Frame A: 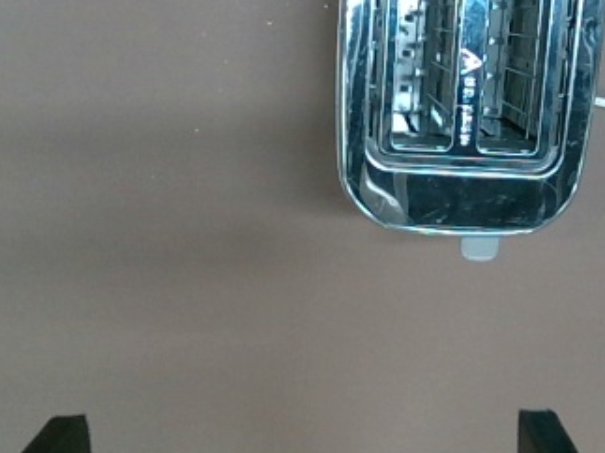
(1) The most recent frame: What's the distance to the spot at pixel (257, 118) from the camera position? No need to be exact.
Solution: approx. 61 cm
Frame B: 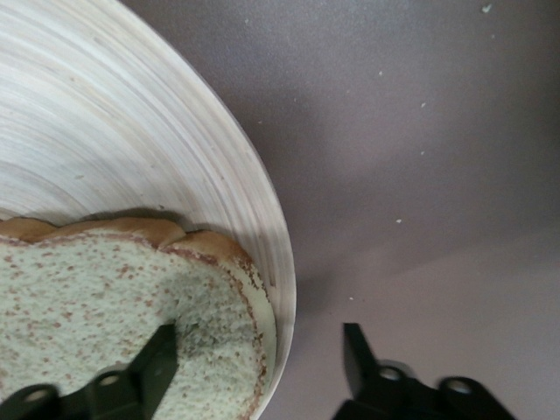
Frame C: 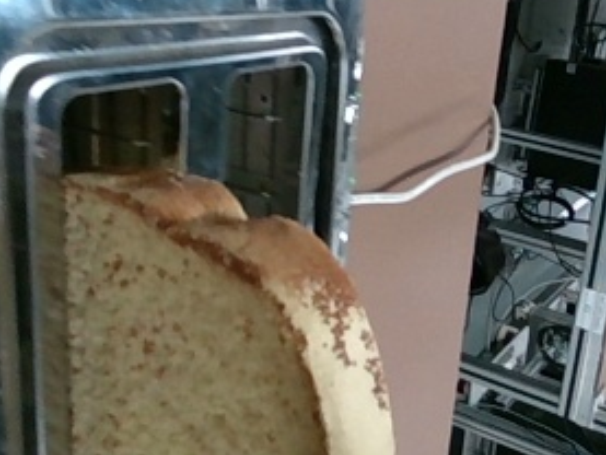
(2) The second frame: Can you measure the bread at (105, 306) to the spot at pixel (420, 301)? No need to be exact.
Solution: approx. 18 cm
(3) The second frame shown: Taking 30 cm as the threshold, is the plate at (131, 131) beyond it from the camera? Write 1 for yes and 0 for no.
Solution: 0
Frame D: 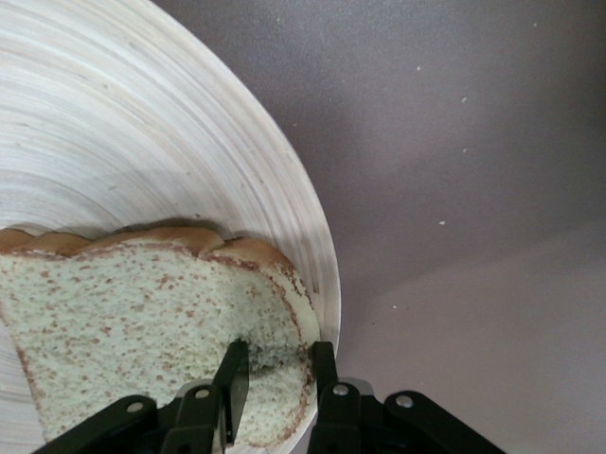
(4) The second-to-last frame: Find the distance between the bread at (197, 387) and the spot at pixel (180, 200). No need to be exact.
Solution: approx. 4 cm
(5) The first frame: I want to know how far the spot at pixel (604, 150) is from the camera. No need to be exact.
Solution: approx. 60 cm
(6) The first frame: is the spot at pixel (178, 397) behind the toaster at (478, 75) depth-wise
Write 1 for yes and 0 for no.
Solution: 1
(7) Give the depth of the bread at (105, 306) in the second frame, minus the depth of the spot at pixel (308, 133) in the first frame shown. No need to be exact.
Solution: -46 cm
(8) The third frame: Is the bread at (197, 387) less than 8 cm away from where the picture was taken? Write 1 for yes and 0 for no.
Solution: 0
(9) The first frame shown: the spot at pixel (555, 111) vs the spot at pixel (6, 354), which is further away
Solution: the spot at pixel (6, 354)
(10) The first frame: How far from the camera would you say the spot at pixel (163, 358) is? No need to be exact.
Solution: approx. 68 cm
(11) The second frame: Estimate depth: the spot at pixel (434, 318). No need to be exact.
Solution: approx. 22 cm
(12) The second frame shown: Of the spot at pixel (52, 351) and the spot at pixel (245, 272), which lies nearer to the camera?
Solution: the spot at pixel (245, 272)
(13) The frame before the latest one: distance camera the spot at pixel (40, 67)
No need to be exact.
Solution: approx. 17 cm
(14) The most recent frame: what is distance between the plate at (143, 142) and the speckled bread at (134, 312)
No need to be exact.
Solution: approx. 7 cm
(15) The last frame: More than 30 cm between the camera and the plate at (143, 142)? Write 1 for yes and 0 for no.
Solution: 0
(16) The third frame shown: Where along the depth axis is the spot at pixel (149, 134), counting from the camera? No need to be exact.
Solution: approx. 21 cm
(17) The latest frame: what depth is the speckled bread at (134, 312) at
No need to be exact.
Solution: approx. 16 cm
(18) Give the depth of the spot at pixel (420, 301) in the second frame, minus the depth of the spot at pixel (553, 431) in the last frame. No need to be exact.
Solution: -6 cm
